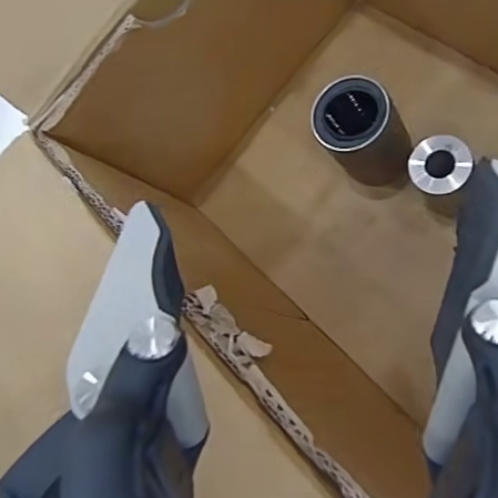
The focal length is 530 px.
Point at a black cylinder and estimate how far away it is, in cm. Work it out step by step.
Location: (359, 125)
Edges: (335, 82), (386, 184)
Span in the image = √((386 − 335)² + (184 − 82)²) = 114 px
Real span ≈ 7.7 cm
Depth = focal length × real span ÷ span in the image = 530 × 7.7 ÷ 114 = 35.8 cm
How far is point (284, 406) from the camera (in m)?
0.203
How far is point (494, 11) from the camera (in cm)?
30.1
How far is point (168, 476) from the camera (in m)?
0.079
